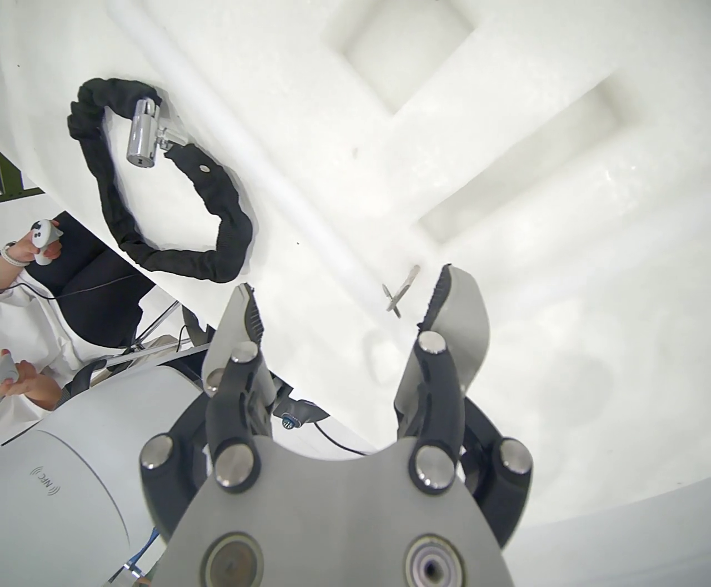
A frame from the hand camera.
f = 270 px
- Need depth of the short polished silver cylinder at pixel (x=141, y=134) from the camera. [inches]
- Approx. 7.5 in
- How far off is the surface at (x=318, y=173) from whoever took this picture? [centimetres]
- Approx. 14.7 cm
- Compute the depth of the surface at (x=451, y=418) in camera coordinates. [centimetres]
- Approx. 6.8 cm
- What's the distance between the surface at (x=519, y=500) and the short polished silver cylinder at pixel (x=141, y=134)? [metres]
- Approx. 0.284 m
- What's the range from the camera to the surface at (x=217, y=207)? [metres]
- Approx. 0.212 m
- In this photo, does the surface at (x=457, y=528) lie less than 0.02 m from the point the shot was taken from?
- No
